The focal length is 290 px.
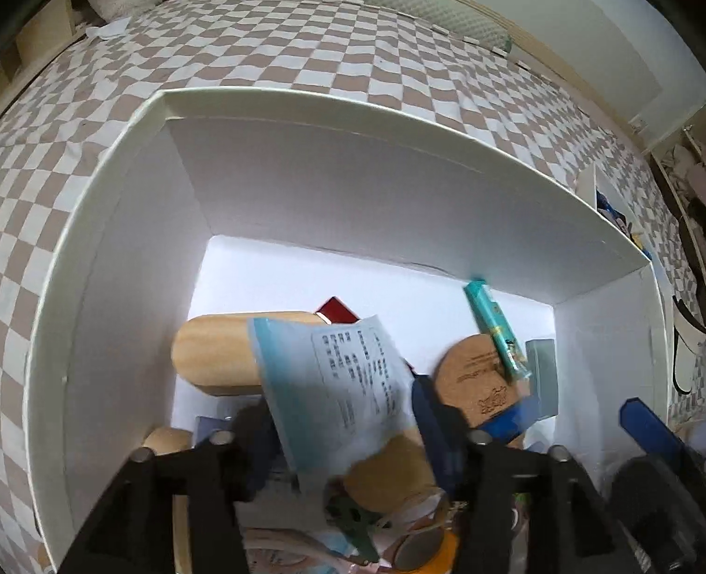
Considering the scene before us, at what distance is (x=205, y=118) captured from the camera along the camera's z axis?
0.301 feet

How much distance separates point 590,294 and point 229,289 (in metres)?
0.260

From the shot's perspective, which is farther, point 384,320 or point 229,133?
point 384,320

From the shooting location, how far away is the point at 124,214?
80 millimetres

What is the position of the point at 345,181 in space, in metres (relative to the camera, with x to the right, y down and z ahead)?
(-0.004, -0.049, 0.126)

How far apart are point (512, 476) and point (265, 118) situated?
14.6 cm

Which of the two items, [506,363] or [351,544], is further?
[506,363]

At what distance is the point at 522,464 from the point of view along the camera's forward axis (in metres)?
0.061

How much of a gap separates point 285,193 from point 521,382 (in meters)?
0.186

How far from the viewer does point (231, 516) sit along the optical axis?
0.144 feet

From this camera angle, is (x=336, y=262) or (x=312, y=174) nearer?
(x=312, y=174)

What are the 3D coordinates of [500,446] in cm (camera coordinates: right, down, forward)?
(4.6, 4.8, 6.9)

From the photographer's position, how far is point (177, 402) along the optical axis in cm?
13.1

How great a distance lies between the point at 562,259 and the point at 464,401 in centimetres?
10.9

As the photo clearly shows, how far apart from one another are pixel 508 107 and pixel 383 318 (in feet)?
1.353

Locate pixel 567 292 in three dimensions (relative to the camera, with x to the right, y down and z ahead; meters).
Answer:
(0.169, 0.001, 0.178)

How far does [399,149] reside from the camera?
105 mm

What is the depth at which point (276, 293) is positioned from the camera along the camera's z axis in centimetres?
16.3

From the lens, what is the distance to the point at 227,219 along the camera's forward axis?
15.7 cm

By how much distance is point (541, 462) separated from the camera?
0.198 feet

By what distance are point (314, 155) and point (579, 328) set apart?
22.5cm
